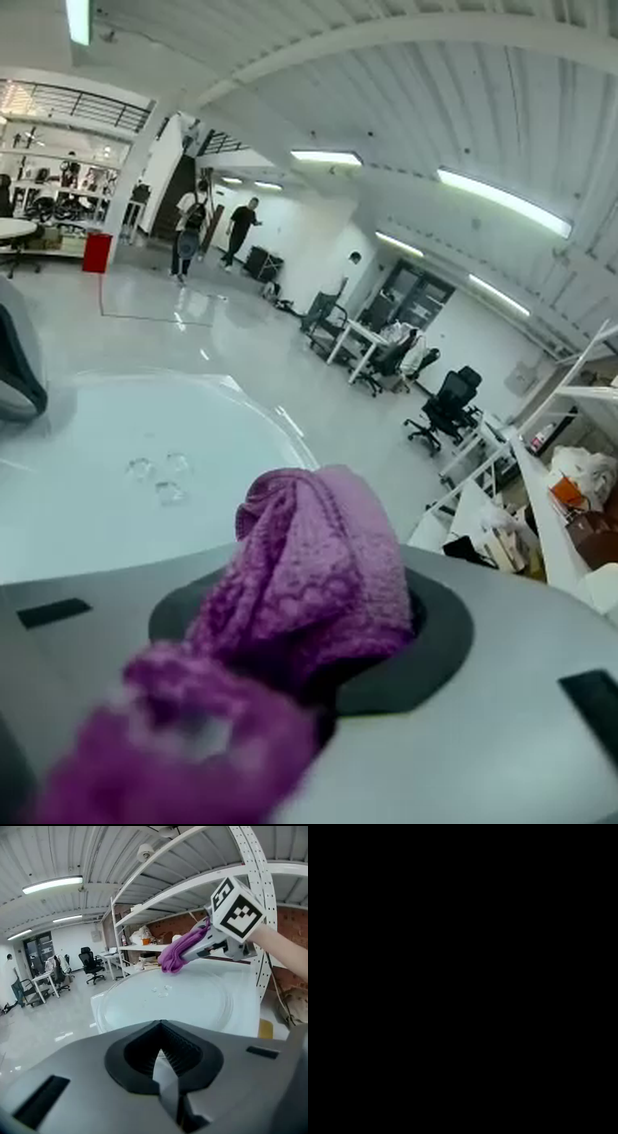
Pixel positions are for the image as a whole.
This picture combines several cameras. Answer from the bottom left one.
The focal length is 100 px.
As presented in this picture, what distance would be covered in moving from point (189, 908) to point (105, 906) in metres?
4.476

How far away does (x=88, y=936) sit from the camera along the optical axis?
463.5 cm

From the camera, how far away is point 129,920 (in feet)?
4.231

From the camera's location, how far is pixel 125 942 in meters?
1.699

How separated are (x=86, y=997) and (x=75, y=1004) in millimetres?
337

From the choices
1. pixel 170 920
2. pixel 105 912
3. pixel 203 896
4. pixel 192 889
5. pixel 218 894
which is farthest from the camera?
pixel 105 912

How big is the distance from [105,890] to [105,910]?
186.9 cm

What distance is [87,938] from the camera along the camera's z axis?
465.3 cm

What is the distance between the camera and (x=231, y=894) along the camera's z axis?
0.248ft

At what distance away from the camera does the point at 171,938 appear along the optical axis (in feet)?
3.018

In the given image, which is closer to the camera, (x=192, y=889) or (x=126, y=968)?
(x=192, y=889)

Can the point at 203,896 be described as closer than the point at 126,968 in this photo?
Yes

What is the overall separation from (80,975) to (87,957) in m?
1.598

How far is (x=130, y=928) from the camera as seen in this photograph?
2448mm

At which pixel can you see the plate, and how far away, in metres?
[178,997], 0.164 metres

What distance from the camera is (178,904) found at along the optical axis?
2.786ft

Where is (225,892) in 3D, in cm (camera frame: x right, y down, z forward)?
(10.3, -12.6, 8.8)

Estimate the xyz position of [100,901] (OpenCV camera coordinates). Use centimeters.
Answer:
(-216.6, -306.8, 292.3)
